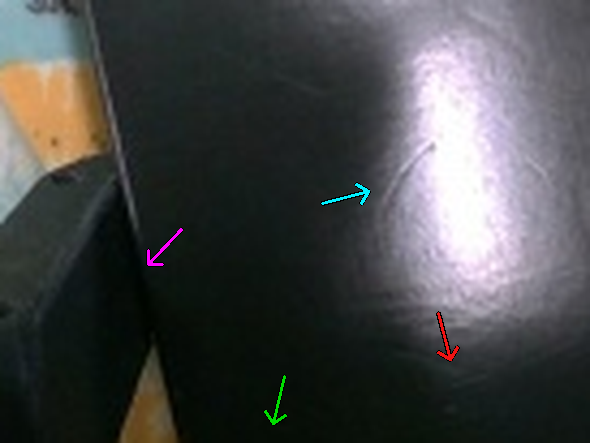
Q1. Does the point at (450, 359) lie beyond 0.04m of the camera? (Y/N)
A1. Y

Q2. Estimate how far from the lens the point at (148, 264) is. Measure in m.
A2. 0.084m

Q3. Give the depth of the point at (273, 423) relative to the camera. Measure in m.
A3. 0.084m

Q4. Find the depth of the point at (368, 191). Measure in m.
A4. 0.082m

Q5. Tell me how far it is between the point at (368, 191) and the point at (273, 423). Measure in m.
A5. 0.022m

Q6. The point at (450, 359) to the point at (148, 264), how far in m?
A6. 0.028m

